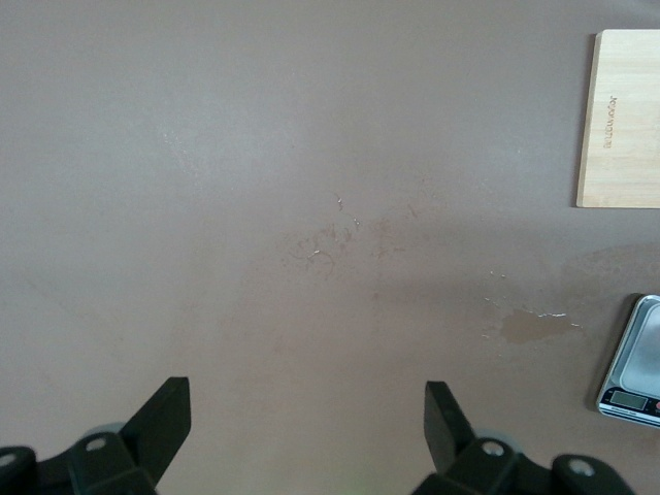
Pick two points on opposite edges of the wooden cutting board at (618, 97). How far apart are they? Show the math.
Physical size ≈ 24.3 cm
Edge pixels: (618, 30), (618, 206)
Size in the image = 206 - 30 = 176 px
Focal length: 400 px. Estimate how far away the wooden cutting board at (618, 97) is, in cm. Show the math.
Distance = focal length · physical size / size in the image = 400 · 24.3 / 176 = 55.2 cm
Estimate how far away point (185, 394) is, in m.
0.153
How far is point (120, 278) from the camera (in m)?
0.616
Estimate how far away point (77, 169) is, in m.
0.588
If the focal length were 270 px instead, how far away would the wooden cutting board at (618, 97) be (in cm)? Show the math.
Distance = focal length · physical size / size in the image = 270 · 24.3 / 176 = 37.3 cm
